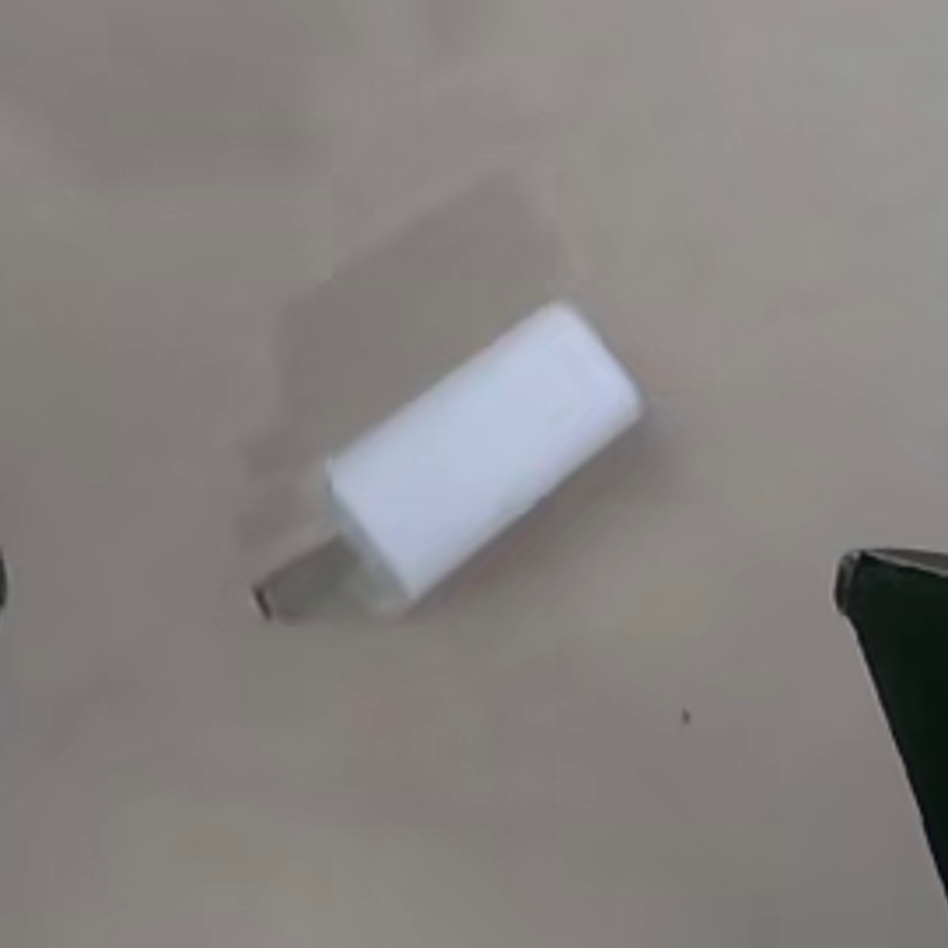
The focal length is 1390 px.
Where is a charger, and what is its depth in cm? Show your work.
Location: (480, 453)
Edges: (268, 614), (607, 343)
Span in pixels = √((607 − 268)² + (614 − 343)²) = 434 px
Real span ≈ 6.6 cm
Distance from the camera = focal length × real span / span in pixels = 1390 × 6.6 / 434 = 21.1 cm
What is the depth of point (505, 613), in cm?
21.5
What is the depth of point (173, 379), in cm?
22.0
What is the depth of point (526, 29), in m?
0.234
